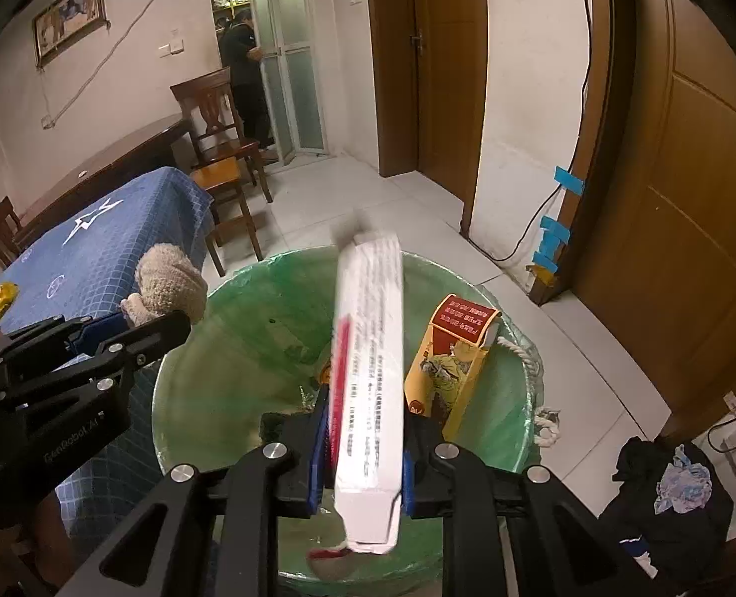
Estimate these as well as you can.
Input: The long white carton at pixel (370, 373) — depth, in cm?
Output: Close to 10.0cm.
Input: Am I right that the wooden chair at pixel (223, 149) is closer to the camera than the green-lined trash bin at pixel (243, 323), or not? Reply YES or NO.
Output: NO
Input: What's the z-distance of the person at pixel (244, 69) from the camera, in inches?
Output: About 63.3in from the camera.
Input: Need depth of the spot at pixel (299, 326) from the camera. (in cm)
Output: 28.8cm or so.
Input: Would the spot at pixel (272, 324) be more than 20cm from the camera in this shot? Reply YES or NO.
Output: YES
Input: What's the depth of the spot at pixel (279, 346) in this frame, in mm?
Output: I'd say 285mm.
